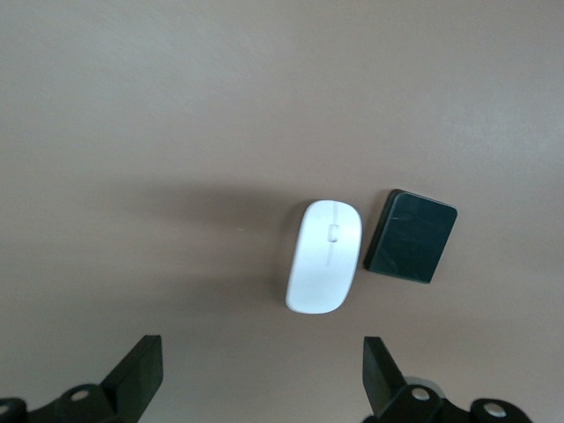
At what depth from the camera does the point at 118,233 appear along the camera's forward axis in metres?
0.288

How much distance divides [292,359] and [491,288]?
244 millimetres

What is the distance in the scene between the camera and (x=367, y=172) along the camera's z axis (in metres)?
0.322

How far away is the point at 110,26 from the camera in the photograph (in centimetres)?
24.8

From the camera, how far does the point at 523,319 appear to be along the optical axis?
0.418 meters

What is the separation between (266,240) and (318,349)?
13.9 cm

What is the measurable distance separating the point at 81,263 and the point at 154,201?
8.2cm

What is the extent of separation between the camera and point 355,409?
397mm

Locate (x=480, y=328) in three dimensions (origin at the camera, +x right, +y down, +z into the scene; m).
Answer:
(0.235, 0.136, 0.407)

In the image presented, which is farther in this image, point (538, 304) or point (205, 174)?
point (538, 304)

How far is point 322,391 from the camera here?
0.379 metres

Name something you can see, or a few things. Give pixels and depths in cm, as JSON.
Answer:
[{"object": "mouse", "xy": [323, 256], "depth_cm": 31.2}]

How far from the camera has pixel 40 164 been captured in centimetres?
26.2

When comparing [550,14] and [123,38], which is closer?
[123,38]

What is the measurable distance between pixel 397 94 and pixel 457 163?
0.097 meters

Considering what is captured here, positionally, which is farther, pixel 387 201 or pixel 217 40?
pixel 387 201

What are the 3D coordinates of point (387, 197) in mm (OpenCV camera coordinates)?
(100, -17, 333)

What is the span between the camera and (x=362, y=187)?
325mm
